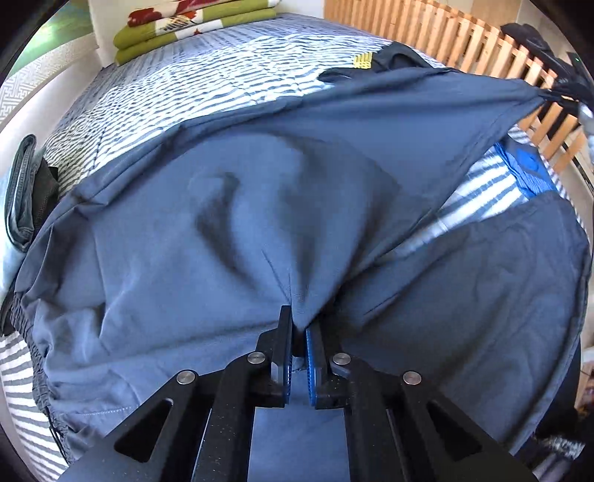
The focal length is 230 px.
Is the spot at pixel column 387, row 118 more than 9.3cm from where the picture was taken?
Yes.
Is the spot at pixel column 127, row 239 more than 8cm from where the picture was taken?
Yes.
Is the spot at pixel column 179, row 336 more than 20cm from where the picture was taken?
No.
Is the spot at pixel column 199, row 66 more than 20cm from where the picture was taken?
Yes.
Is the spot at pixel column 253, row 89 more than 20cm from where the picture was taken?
Yes.
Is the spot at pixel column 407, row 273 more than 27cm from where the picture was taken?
No.
